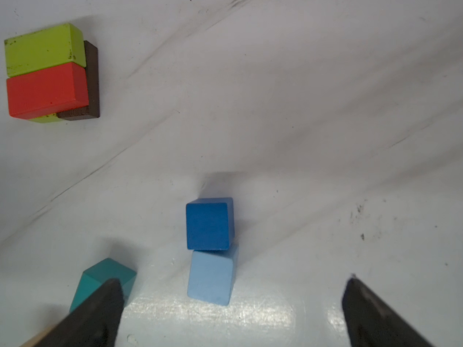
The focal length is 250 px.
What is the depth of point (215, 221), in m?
0.167
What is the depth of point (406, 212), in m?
0.177
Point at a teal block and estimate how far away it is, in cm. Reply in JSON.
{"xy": [107, 269], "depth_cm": 19.2}
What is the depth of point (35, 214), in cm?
22.1
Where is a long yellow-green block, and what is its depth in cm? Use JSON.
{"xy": [53, 46], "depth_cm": 19.3}
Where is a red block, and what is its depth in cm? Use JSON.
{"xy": [43, 92], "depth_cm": 19.2}
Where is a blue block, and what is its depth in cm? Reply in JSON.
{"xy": [209, 212], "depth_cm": 16.8}
